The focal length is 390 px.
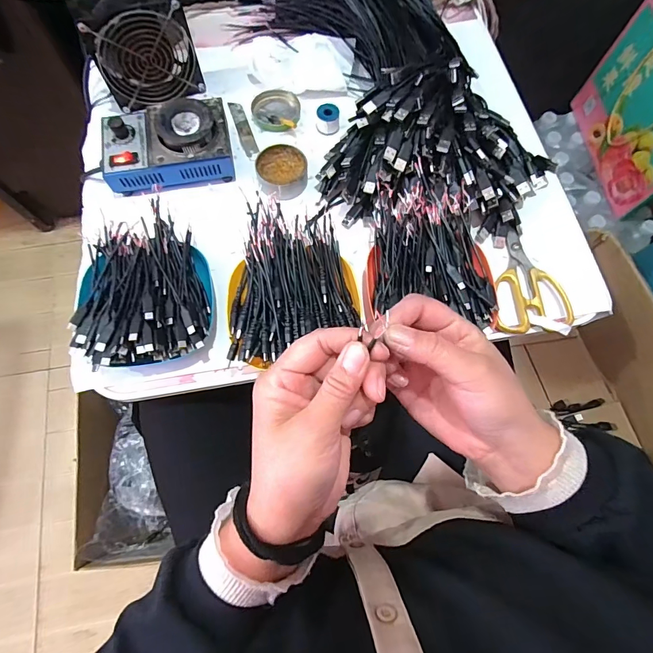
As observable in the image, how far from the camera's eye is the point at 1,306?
3.475ft

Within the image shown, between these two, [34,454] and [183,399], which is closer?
[183,399]

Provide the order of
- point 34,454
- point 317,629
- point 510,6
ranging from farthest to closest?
point 34,454 > point 510,6 > point 317,629

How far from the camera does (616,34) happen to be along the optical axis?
0.76m

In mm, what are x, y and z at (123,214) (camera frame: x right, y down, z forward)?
(-219, -121, 417)

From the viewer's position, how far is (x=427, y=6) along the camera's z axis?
550 millimetres

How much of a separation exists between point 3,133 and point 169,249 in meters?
0.68

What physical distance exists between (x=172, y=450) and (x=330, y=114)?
0.47 metres

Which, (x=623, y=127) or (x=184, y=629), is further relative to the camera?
(x=623, y=127)

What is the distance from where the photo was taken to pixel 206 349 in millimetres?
422

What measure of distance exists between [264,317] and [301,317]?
38 millimetres

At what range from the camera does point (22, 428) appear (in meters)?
0.89

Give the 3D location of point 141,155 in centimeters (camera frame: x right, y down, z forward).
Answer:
(-22.0, -20.3, 45.8)

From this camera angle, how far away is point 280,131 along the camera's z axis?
526 mm

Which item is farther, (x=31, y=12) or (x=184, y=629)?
(x=31, y=12)

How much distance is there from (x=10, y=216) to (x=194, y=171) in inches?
36.66

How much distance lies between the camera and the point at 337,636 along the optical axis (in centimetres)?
21.8

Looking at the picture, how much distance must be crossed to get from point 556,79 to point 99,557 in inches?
49.87

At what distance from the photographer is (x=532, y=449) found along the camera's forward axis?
9.60 inches

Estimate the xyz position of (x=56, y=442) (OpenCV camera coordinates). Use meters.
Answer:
(-0.626, 0.269, 0.896)

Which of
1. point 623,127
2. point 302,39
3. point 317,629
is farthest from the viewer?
point 623,127

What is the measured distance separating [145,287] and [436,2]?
24.36 inches

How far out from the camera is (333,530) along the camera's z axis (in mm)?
405
